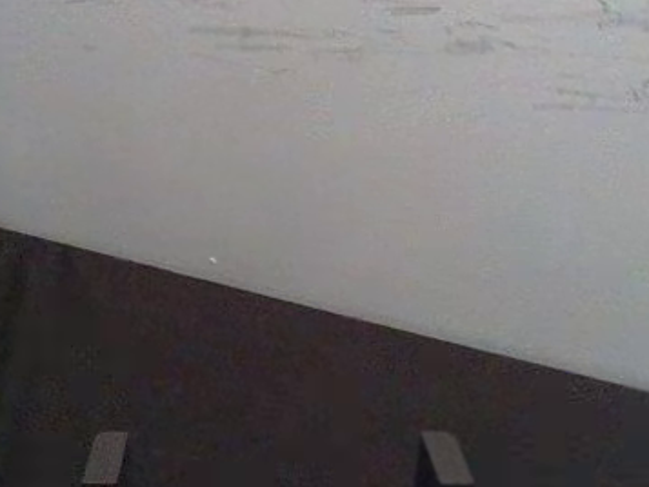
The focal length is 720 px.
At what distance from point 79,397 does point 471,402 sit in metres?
0.199

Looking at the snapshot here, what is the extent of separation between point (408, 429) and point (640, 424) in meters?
0.112

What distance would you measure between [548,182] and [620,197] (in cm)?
3.3

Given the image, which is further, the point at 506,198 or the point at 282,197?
the point at 282,197

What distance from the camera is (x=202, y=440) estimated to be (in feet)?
1.120

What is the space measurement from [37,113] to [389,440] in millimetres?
306

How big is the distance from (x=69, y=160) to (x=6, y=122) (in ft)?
0.184

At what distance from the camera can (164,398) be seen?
0.361m

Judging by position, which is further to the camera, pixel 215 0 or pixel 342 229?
pixel 342 229

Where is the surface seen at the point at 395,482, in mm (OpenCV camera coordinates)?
(31, 108, 329)

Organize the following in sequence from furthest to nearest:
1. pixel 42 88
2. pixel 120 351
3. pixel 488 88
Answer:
pixel 42 88
pixel 120 351
pixel 488 88

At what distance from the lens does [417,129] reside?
37.2 centimetres

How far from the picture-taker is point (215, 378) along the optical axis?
0.376 metres

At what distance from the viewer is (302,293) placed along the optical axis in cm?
44.2

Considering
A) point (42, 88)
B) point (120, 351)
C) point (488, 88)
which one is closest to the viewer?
point (488, 88)

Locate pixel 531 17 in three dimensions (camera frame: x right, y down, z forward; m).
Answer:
(0.092, -0.102, 0.331)

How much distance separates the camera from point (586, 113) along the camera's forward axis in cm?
34.1

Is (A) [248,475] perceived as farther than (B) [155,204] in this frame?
No

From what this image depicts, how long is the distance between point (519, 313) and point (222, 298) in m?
0.168

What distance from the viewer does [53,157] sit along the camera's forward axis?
46.8cm

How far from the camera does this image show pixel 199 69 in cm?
40.2

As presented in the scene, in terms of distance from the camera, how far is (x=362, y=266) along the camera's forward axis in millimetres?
419

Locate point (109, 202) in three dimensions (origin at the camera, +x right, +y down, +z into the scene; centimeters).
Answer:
(-14.4, -2.7, 46.8)
